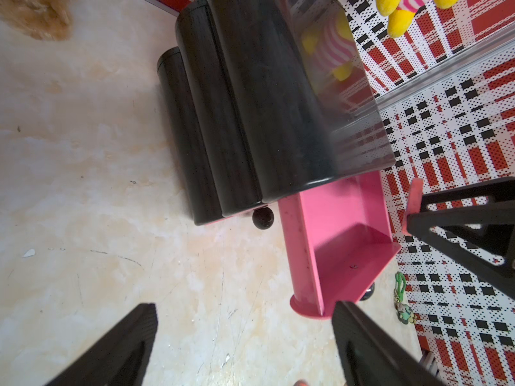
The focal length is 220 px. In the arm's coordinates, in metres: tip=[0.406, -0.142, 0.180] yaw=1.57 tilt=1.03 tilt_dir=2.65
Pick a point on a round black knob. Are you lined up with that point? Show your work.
Round black knob: pixel (261, 221)
Spot straight below the gripper: (141, 298)
Error right in the picture ≈ 0.131 m
Error up in the picture ≈ 0.087 m
Picture right, in the arm's axes = (cos(yaw), sin(yaw)) = (cos(1.57), sin(1.57)) = (0.001, 1.000)
Picture up, in the arm's axes = (-sin(yaw), cos(yaw)) = (-1.000, 0.001)
Move = error right * picture right + error up * picture up = 0.131 * (0.001, 1.000) + 0.087 * (-1.000, 0.001) = (-0.087, 0.131) m
Target = tip + move = (0.406, -0.142) + (-0.087, 0.131) = (0.319, -0.011) m
Distance to move = sqrt((-0.087)^2 + 0.131^2) = 0.157 m
Lined up (within 0.02 m)? 0.157 >= 0.02, so no
